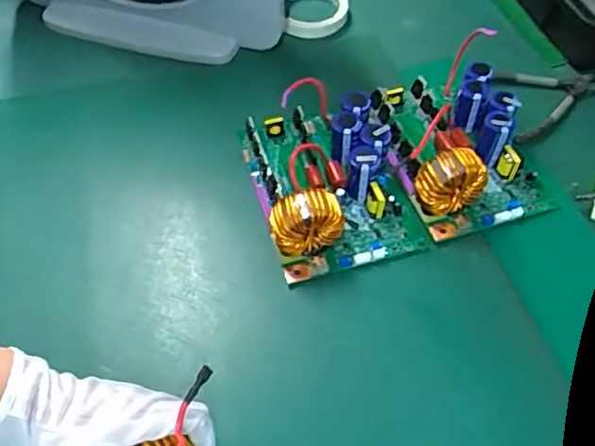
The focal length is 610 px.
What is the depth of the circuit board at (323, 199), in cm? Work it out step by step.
Endpoints: (297, 79), (361, 266)
Real size ≈ 19.7 cm
Apparent size = √((361 - 297)² + (266 - 79)²) = 198 px
Depth = focal length · real size / apparent size = 610 · 19.7 / 198 = 60.7 cm
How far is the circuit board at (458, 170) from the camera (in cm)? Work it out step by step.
Endpoints: (467, 35), (528, 217)
Real size ≈ 19.9 cm
Apparent size = √((528 - 467)² + (217 - 35)²) = 192 px
Depth = focal length · real size / apparent size = 610 · 19.9 / 192 = 63.2 cm
